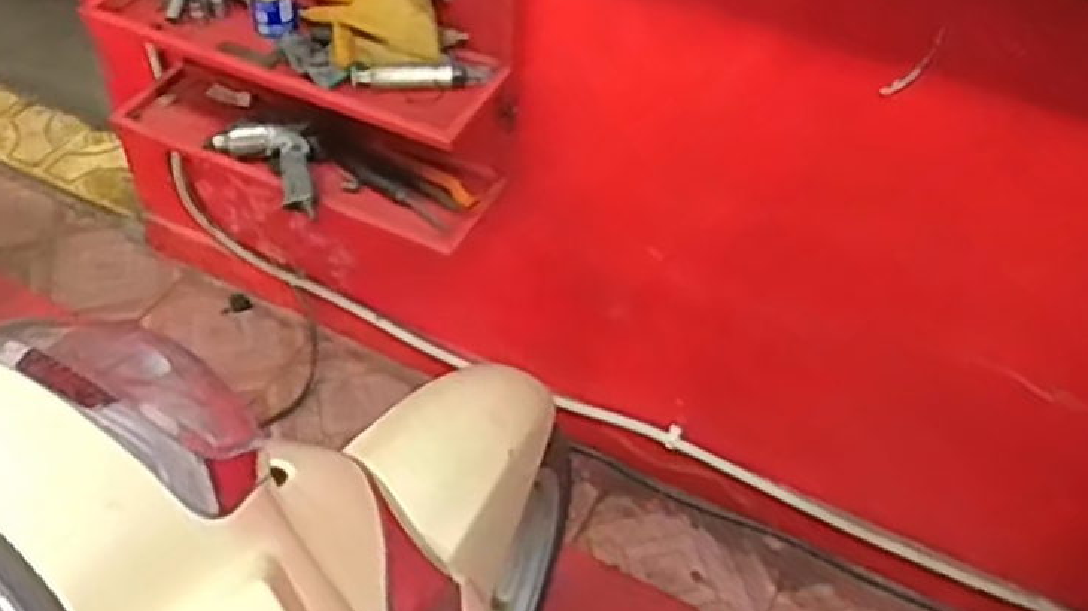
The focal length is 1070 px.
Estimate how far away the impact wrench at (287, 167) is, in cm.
152.5
